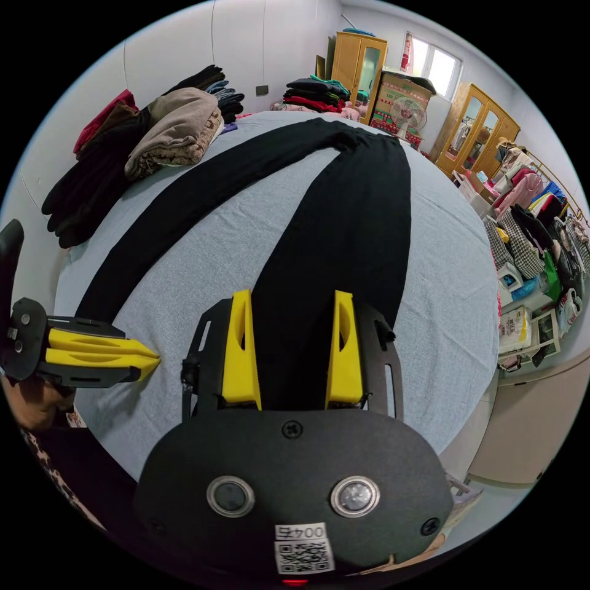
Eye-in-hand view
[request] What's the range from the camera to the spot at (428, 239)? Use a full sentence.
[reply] By my estimate, the spot at (428, 239) is 15 cm from the camera.
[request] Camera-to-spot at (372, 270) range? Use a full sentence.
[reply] The z-distance from the camera to the spot at (372, 270) is 14 cm.
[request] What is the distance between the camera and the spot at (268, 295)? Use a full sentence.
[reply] The spot at (268, 295) is at a depth of 14 cm.
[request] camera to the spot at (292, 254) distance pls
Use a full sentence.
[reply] The camera sees the spot at (292, 254) at a depth of 15 cm.
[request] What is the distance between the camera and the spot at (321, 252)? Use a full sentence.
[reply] The z-distance from the camera to the spot at (321, 252) is 15 cm.
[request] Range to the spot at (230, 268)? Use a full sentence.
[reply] The z-distance from the camera to the spot at (230, 268) is 15 cm.
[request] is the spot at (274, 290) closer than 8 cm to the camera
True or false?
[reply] false
